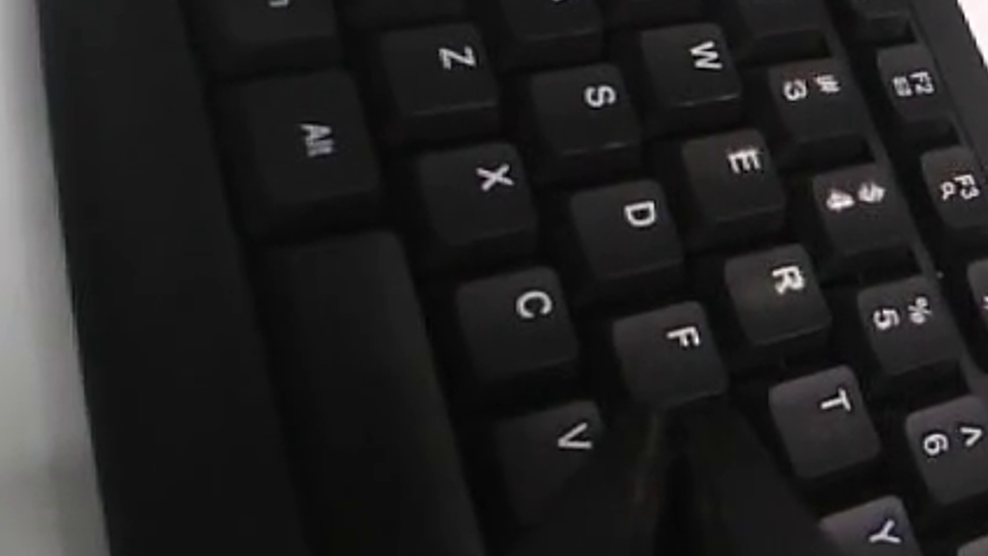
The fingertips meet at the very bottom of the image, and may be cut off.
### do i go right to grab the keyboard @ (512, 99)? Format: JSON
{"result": false}

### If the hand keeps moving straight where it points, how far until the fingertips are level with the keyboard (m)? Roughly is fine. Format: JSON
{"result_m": 0.06}

